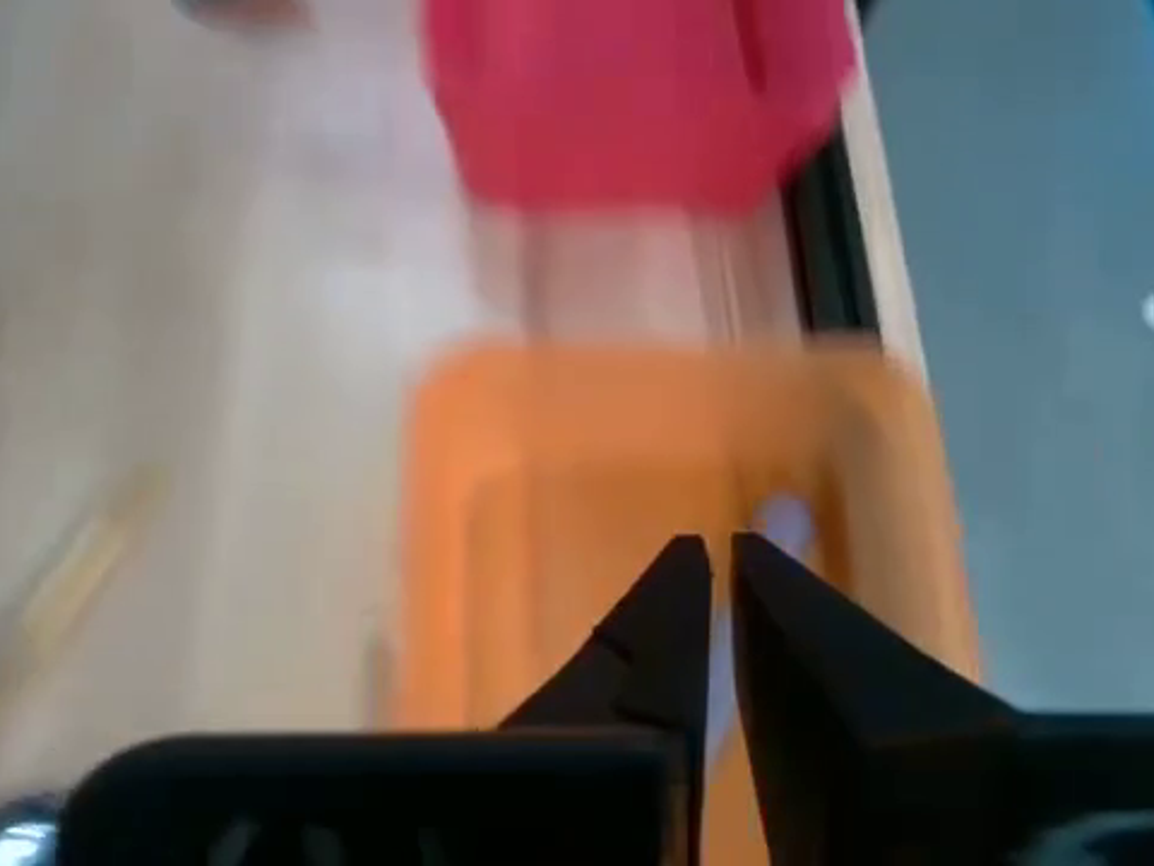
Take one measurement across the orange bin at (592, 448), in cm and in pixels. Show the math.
Physical size ≈ 15.2 cm
Edges: (406, 543), (950, 489)
Apparent size = √((950 − 406)² + (543 − 489)²) = 547 px
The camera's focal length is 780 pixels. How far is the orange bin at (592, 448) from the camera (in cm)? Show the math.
Depth = focal length × physical size ÷ apparent size = 780 × 15.2 ÷ 547 = 21.7 cm
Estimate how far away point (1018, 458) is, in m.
1.248
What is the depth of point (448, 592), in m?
0.226
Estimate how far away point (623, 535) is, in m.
0.239
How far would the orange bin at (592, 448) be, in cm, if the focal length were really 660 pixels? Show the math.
Depth = focal length × physical size ÷ apparent size = 660 × 15.2 ÷ 547 = 18.3 cm
